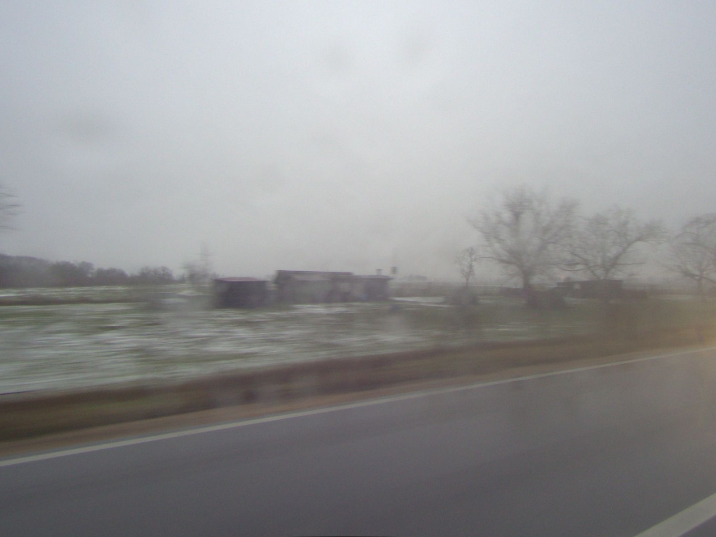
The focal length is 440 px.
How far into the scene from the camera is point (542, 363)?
894 cm

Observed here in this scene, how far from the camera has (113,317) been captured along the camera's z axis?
959 inches

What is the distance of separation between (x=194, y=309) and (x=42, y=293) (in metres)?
18.9

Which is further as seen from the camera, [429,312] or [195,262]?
[195,262]

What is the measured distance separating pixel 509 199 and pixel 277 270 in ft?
77.3

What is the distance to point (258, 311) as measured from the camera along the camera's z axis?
28.9m

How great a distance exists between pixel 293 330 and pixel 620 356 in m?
13.3

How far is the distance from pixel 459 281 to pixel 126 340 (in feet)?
40.8

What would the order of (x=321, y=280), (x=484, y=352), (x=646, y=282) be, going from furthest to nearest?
(x=321, y=280) → (x=646, y=282) → (x=484, y=352)

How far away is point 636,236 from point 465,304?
3481cm

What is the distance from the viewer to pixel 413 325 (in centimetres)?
2140

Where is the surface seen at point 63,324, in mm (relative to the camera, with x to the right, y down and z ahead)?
(-13916, 2541, 20424)

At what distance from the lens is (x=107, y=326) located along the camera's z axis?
20.3 meters

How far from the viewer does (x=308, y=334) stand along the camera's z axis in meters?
17.9

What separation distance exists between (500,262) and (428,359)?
27.2 metres

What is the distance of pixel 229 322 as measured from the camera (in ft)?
73.5

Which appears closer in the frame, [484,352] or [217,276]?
[484,352]

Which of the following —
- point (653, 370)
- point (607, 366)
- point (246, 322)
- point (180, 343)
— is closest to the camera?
point (653, 370)

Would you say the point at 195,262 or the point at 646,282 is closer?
the point at 646,282

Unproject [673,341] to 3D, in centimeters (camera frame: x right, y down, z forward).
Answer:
(832, 186, 1186)

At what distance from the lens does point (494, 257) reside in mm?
37711

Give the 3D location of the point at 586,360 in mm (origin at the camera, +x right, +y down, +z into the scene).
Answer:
(4753, 1838, 9309)

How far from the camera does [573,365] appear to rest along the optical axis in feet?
26.2
